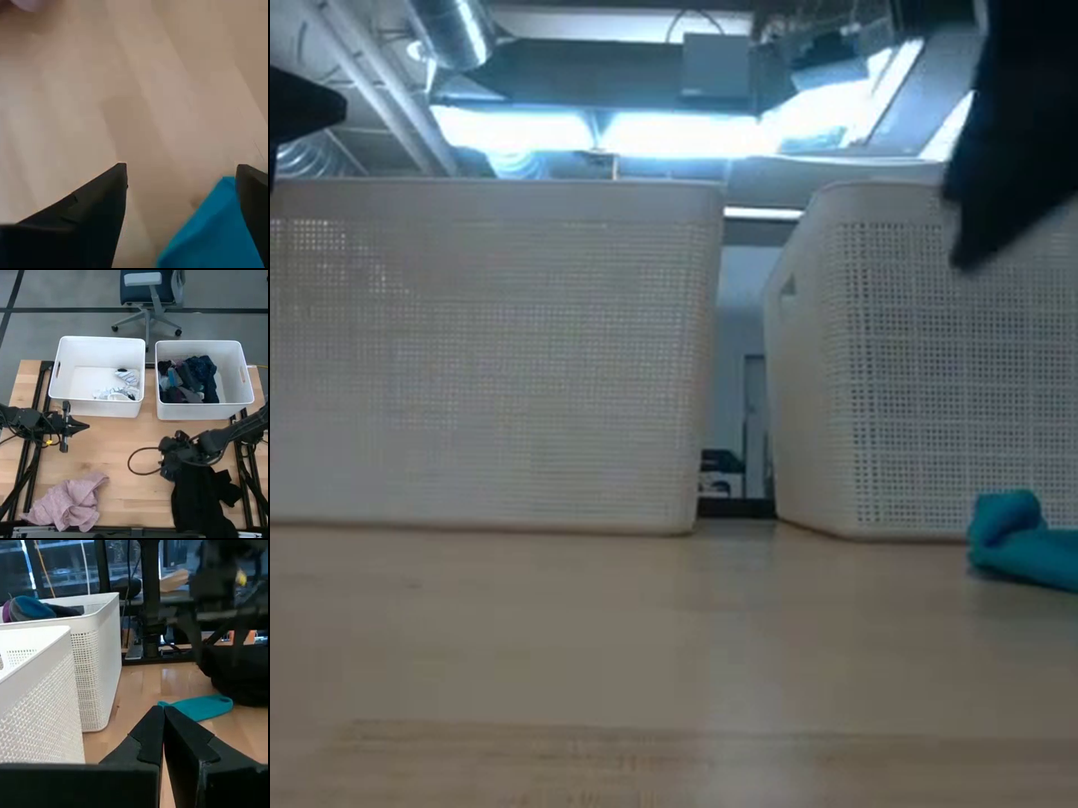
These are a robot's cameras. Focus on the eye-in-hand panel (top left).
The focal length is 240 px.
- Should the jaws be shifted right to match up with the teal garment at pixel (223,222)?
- Yes.
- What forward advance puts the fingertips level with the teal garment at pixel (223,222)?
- Along the tool axis, the teal garment at pixel (223,222) sits beyond the tool tip by 8 cm.
